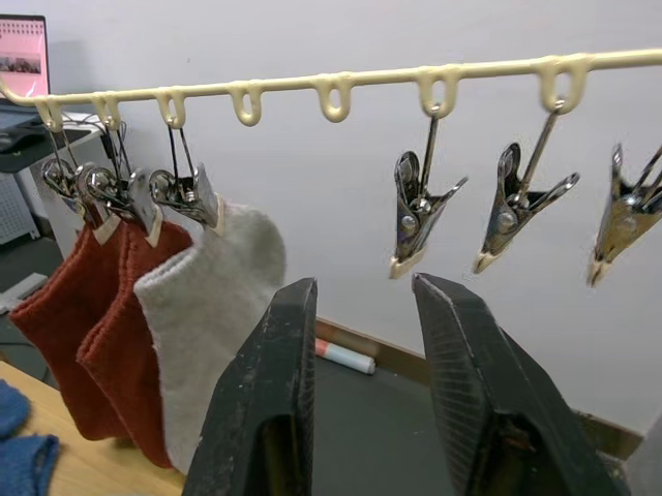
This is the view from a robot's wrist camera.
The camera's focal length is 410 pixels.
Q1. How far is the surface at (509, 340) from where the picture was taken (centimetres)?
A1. 7.3cm

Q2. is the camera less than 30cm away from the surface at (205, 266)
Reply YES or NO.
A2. YES

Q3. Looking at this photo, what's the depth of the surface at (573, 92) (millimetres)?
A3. 155mm

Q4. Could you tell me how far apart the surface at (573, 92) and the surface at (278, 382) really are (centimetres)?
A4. 15.8cm

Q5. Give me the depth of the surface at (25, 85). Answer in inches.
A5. 40.4in

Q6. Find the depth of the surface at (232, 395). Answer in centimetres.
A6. 6.4cm

